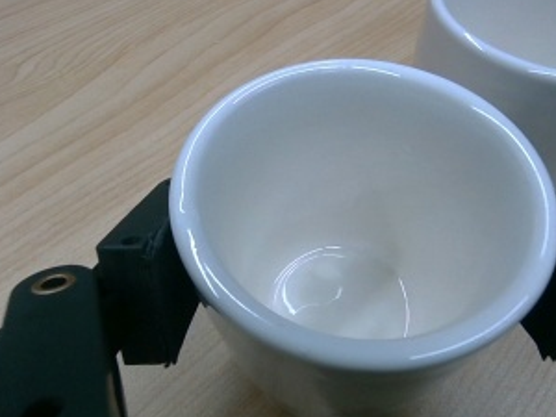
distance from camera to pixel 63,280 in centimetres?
7.5 cm.
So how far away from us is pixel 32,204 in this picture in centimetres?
15.6 cm.
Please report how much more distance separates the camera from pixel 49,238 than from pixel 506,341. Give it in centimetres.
3.1 cm.
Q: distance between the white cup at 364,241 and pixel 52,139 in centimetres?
13.6 cm.
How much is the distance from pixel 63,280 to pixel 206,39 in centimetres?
17.2 cm.
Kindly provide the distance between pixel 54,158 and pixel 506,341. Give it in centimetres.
17.8 cm.
